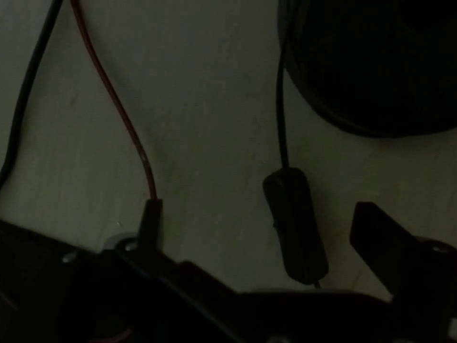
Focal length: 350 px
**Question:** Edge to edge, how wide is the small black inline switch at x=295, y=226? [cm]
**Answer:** 2.0 centimeters

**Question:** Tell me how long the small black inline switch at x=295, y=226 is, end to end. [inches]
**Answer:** 2.3 inches

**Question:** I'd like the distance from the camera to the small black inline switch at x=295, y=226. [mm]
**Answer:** 167 millimeters

